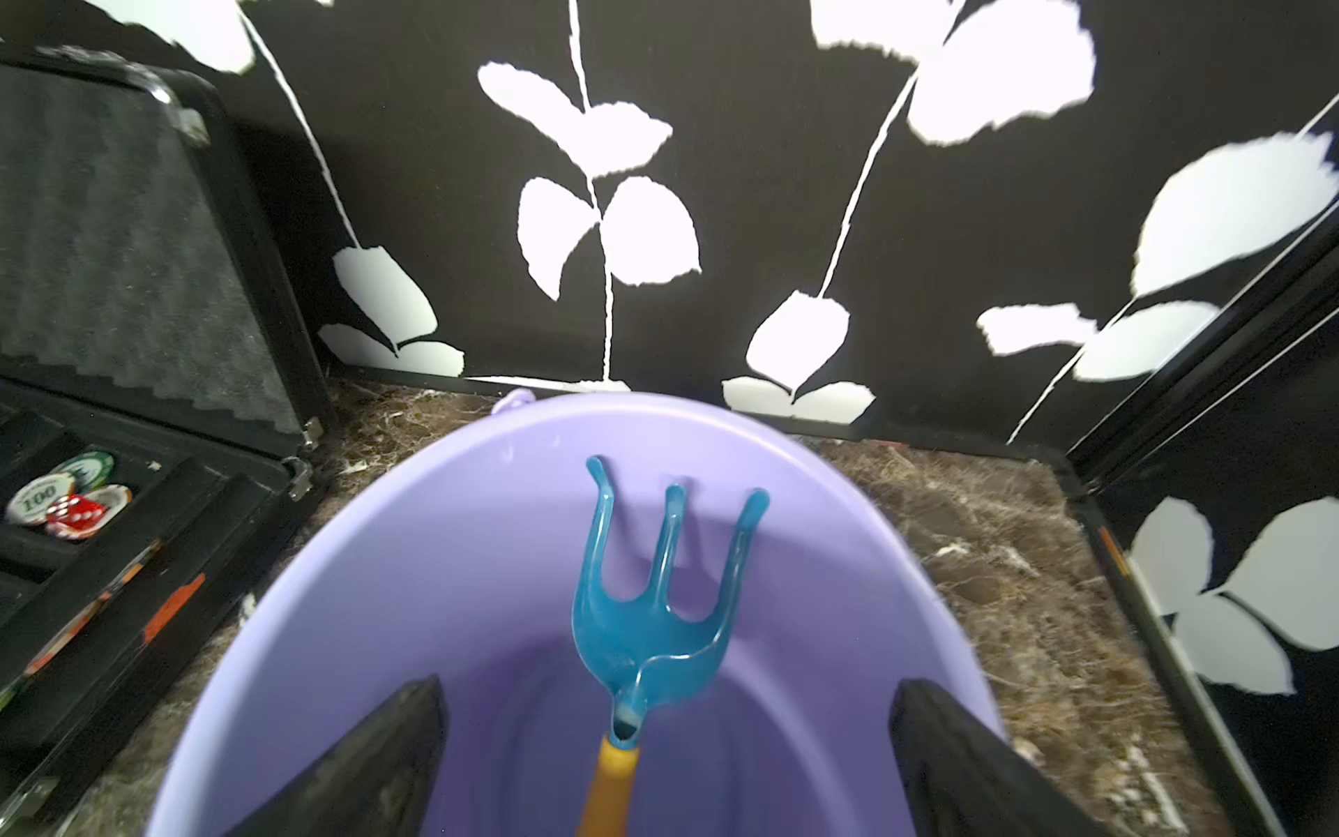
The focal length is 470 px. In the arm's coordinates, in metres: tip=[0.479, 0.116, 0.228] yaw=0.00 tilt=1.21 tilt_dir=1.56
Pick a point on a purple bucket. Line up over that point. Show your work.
Purple bucket: pixel (434, 579)
Spot straight below the gripper: (648, 821)
Error right in the image ≈ -0.089 m
Error up in the image ≈ 0.057 m
Image right, in the arm's axes = (cos(yaw), sin(yaw)) = (cos(0.00), sin(0.00)) = (1.000, 0.000)
Image up, in the arm's axes = (-sin(yaw), cos(yaw)) = (0.000, 1.000)
Move = error right * image right + error up * image up = -0.089 * (1.000, 0.000) + 0.057 * (0.000, 1.000) = (-0.089, 0.057) m
Goal = tip + move = (0.479, 0.116) + (-0.089, 0.057) = (0.390, 0.173) m
Distance to move = sqrt((-0.089)^2 + 0.057^2) = 0.106 m
Lined up before the move (within 0.02 m)? 0.106 >= 0.02, so no
